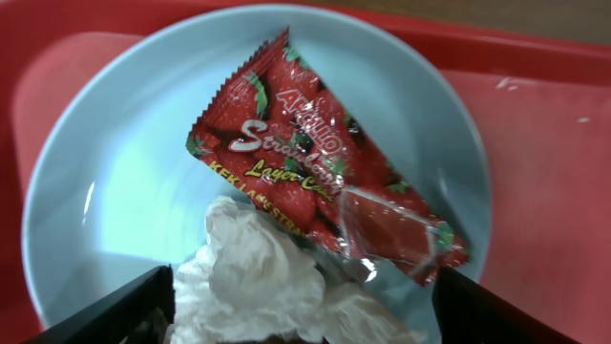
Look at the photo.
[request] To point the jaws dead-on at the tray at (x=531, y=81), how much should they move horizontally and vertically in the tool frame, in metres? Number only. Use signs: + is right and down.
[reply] +0.11, -0.05
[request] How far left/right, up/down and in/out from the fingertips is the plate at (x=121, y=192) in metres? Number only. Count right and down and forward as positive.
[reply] -0.07, -0.01, +0.04
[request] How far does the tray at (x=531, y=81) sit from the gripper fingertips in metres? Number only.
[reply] 0.15
